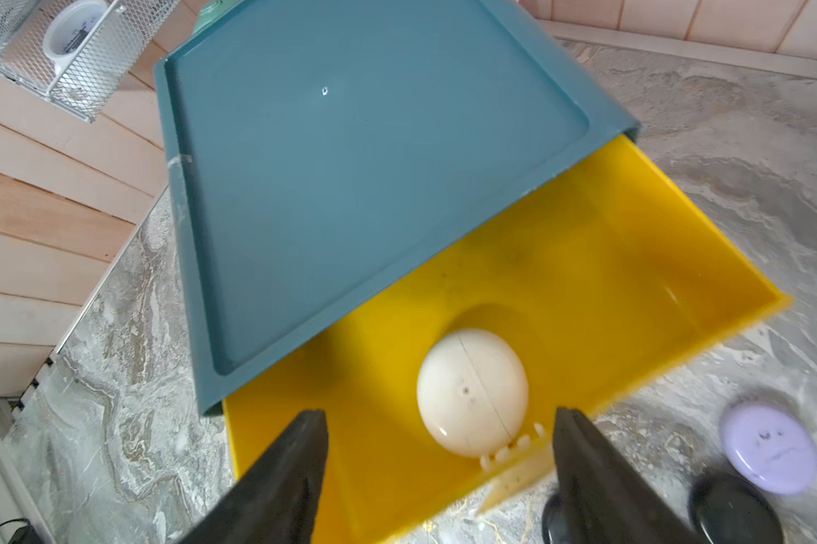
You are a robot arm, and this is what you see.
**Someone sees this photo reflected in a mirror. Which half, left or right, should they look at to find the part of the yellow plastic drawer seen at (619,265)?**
left

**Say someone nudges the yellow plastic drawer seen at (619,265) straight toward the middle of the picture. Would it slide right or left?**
left

